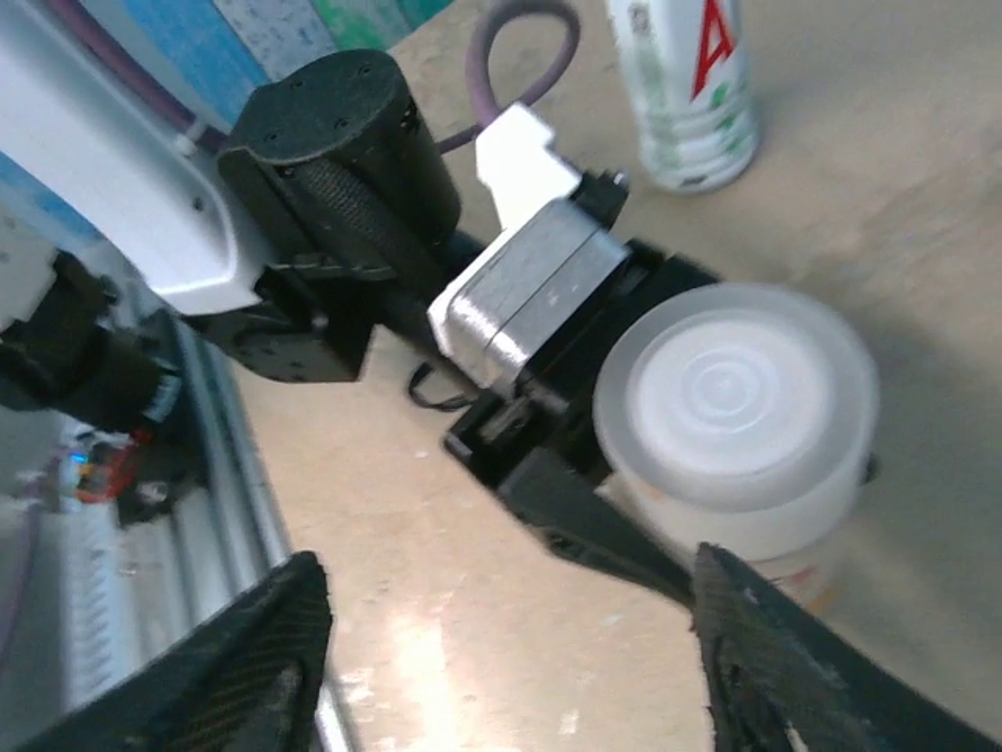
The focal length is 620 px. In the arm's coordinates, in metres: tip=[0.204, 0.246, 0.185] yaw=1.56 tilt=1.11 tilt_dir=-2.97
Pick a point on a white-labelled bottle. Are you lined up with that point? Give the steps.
White-labelled bottle: pixel (683, 61)
Where the gripper would land, going straight down: (681, 699)
Offset right in the picture ≈ 0.056 m
Offset up in the picture ≈ 0.265 m
Picture right, in the arm's axes = (cos(yaw), sin(yaw)) = (cos(1.56), sin(1.56)) = (0.011, 1.000)
Picture up, in the arm's axes = (-sin(yaw), cos(yaw)) = (-1.000, 0.011)
Move = offset right × picture right + offset up × picture up = 0.056 × (0.011, 1.000) + 0.265 × (-1.000, 0.011) = (-0.264, 0.059) m
New position = tip + move = (0.204, 0.246) + (-0.264, 0.059) = (-0.060, 0.305) m
Distance to move = √((-0.264)² + 0.059²) = 0.271 m
Lined up (within 0.02 m)? 0.271 ≥ 0.02, so no
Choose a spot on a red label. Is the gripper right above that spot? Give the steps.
Red label: pixel (714, 24)
Where the gripper would land, going straight down: (681, 699)
Offset right in the picture ≈ 0.073 m
Offset up in the picture ≈ 0.268 m
Picture right, in the arm's axes = (cos(yaw), sin(yaw)) = (cos(1.56), sin(1.56)) = (0.011, 1.000)
Picture up, in the arm's axes = (-sin(yaw), cos(yaw)) = (-1.000, 0.011)
Move = offset right × picture right + offset up × picture up = 0.073 × (0.011, 1.000) + 0.268 × (-1.000, 0.011) = (-0.267, 0.076) m
New position = tip + move = (0.204, 0.246) + (-0.267, 0.076) = (-0.063, 0.322) m
Distance to move = √((-0.267)² + 0.076²) = 0.278 m
Lined up (within 0.02 m)? 0.278 ≥ 0.02, so no
